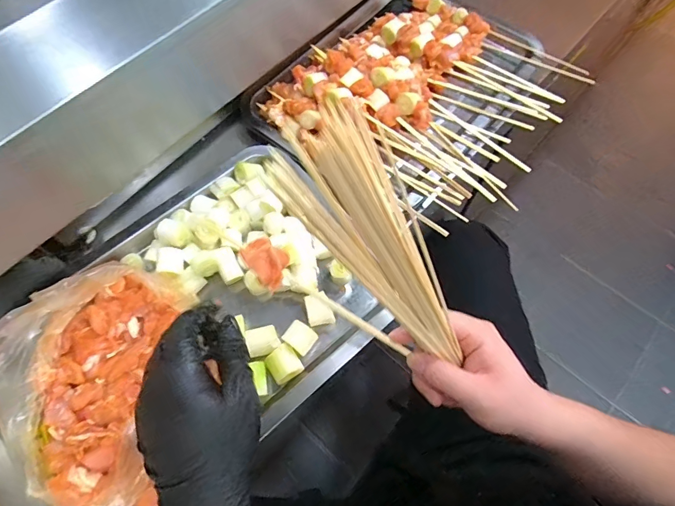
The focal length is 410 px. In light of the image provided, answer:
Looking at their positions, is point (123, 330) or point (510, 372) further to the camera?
point (123, 330)

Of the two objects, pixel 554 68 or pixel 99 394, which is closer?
pixel 99 394

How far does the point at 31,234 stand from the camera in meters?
0.391

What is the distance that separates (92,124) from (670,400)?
4.943 ft

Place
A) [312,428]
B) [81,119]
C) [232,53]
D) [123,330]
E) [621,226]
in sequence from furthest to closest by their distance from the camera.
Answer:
[621,226] → [312,428] → [232,53] → [81,119] → [123,330]

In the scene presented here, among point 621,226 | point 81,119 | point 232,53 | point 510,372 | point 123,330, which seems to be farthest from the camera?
point 621,226

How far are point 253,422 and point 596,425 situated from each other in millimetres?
284

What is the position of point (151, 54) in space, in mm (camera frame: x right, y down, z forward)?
(-227, -241, 481)

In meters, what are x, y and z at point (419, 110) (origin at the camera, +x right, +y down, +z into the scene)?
(0.092, -0.161, 0.457)

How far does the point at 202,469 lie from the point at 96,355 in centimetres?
19.5

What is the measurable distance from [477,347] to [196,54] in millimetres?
462

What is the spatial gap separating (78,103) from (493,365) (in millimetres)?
488

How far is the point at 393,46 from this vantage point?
1.736 feet

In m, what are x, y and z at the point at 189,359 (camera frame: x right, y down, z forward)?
(-0.103, 0.074, 0.282)

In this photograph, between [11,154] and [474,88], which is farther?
[474,88]

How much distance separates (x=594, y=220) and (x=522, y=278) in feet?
1.054

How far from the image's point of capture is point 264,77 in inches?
19.09

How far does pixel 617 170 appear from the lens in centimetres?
138.6

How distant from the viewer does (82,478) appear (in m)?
0.331

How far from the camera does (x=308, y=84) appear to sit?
46.6 centimetres

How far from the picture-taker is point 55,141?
418mm

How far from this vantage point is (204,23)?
0.492 metres

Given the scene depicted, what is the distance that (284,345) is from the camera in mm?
391
